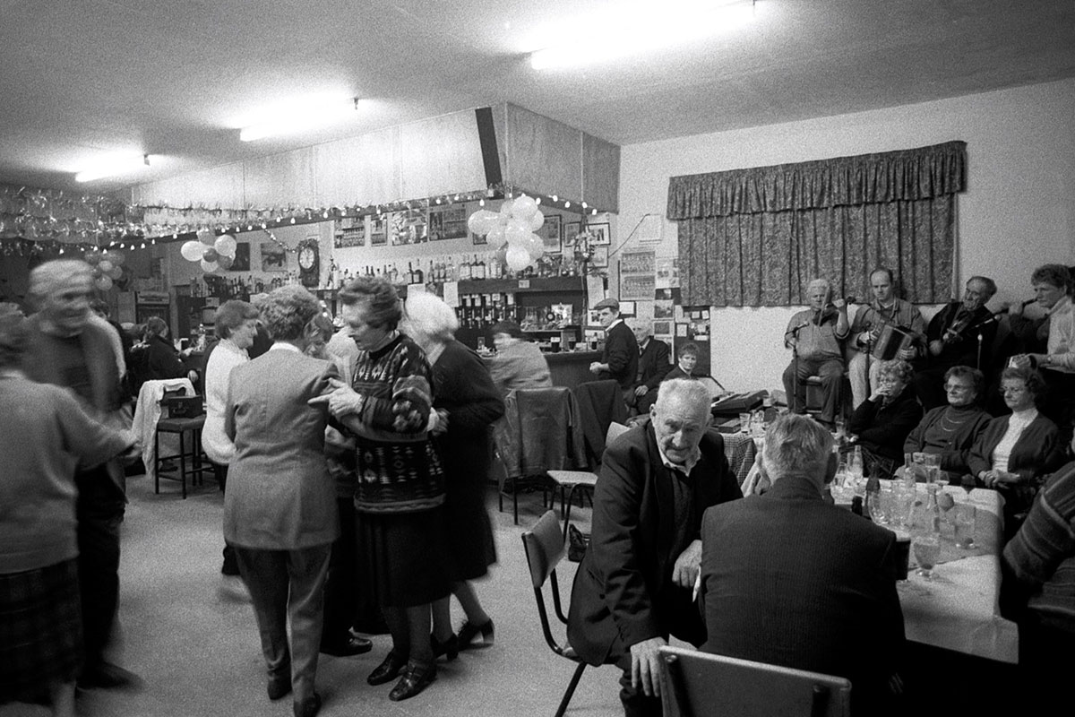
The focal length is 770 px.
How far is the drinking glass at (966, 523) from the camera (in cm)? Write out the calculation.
Opposite edges: (965, 503), (964, 549)
Physical size: about 16.1 cm
Size in the image = sqrt((965 - 964)^2 + (549 - 503)^2) = 46 px
Distance = focal length * physical size / size in the image = 770 * 16.1 / 46 = 269.5 cm
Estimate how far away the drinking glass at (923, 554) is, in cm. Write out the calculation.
Opposite edges: (925, 533), (927, 577)
Physical size: about 13.5 cm
Size in the image = sqrt((927 - 925)^2 + (577 - 533)^2) = 44 px
Distance = focal length * physical size / size in the image = 770 * 13.5 / 44 = 236.2 cm
